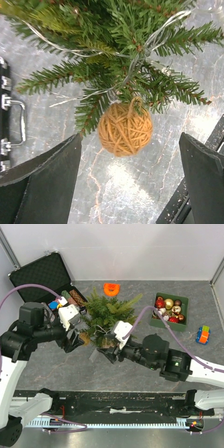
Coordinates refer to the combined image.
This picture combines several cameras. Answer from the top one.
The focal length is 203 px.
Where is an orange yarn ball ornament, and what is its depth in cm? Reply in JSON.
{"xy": [125, 129], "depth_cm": 18.1}
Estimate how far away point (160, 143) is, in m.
0.441
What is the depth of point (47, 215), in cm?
8.9
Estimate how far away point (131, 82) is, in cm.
17.2
